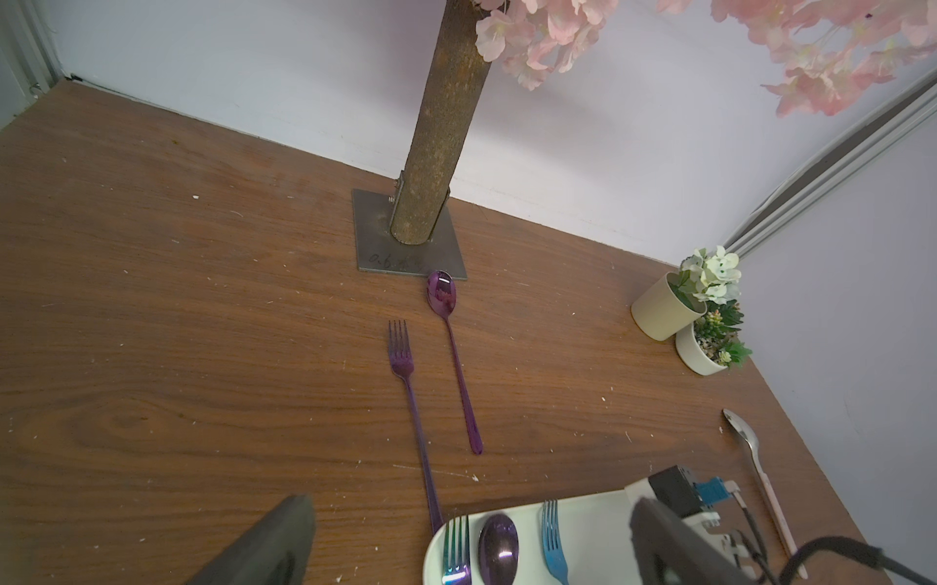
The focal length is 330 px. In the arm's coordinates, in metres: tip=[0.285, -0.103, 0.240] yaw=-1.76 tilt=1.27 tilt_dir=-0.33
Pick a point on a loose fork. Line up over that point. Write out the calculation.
Loose fork: at (405, 374)
Going straight down, the gripper lands: below the picture
Gap right in the picture ≈ 0.014 m
Gap up in the picture ≈ 0.179 m
Picture right, in the arm's axes = (cos(yaw), sin(yaw)) = (cos(-1.76), sin(-1.76)) = (-0.188, -0.982)
Picture up, in the arm's axes = (-sin(yaw), cos(yaw)) = (0.982, -0.188)
Move = gap right × picture right + gap up × picture up = 0.014 × (-0.188, -0.982) + 0.179 × (0.982, -0.188) = (0.173, -0.047) m
New position = tip + move = (0.285, -0.103) + (0.173, -0.047) = (0.458, -0.150) m
Length of the move = √(0.173² + (-0.047)²) = 0.179 m
Lined up to begin with (within 0.02 m)? 0.179 ≥ 0.02, so no
